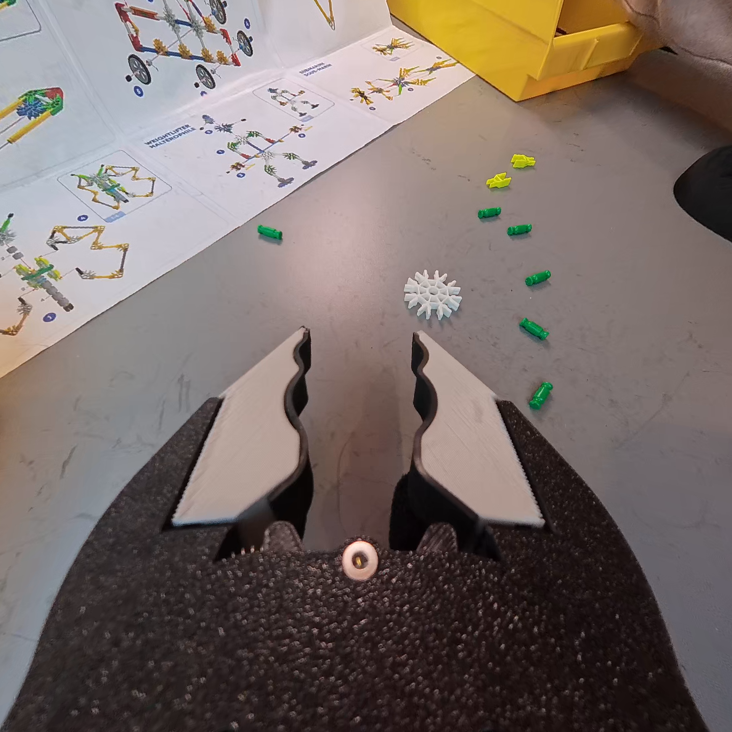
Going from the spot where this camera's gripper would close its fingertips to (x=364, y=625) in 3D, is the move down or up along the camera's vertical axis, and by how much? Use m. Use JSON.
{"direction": "down", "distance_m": 0.052}

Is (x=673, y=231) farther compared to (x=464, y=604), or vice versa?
(x=673, y=231)

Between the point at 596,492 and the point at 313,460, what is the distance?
14.7 centimetres

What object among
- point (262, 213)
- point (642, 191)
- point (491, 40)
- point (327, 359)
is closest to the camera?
point (327, 359)

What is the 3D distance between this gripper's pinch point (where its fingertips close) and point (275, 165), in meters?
0.208

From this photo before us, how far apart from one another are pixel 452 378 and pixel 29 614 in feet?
0.632

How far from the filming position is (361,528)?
0.476 ft

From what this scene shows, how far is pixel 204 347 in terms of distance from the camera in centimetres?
18.3

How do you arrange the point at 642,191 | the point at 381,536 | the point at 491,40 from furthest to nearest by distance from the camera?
the point at 491,40, the point at 642,191, the point at 381,536

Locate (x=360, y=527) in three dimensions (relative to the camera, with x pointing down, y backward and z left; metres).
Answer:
(0.076, -0.145, 0.003)

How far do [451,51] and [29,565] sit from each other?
57.7 centimetres

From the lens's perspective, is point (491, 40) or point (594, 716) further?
point (491, 40)

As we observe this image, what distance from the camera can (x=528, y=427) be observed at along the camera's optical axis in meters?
0.084

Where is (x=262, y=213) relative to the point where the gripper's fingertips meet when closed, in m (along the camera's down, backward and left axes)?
(-0.103, -0.084, 0.080)

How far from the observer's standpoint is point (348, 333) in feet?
0.635

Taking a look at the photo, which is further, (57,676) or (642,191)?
(642,191)

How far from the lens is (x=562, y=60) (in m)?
0.296

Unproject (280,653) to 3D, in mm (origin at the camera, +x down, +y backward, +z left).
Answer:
(39, -42, 12)

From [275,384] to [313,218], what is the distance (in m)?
0.183

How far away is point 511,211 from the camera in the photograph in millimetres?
253

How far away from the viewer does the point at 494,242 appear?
9.30 inches

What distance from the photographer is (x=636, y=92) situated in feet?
1.174

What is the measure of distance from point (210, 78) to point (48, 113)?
14.1cm

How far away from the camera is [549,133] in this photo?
1.012 ft

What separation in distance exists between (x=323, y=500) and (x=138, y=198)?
0.262 metres

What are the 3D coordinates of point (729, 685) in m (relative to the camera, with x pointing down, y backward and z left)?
(0.131, -0.126, -0.149)

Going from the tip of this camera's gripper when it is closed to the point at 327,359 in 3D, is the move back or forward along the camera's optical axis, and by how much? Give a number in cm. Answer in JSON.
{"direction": "forward", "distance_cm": 3.2}
